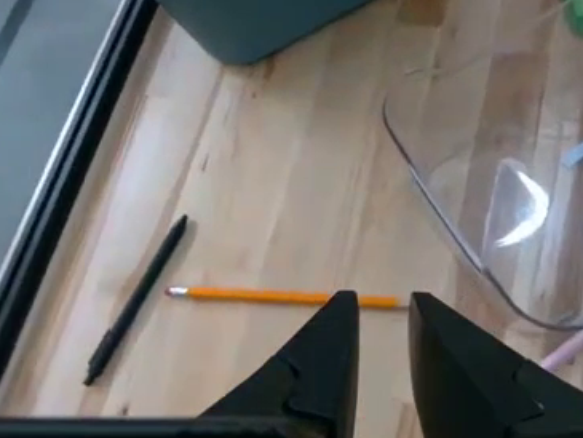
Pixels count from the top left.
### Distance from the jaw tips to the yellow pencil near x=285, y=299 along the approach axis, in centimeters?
24.0cm

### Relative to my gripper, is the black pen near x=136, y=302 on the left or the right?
left

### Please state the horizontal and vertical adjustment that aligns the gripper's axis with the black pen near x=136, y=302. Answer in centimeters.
left: 17.0cm / down: 13.3cm

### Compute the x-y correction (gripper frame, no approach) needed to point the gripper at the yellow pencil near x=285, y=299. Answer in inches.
left: 2.1in / down: 4.8in

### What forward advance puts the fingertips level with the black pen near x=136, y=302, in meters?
0.256m

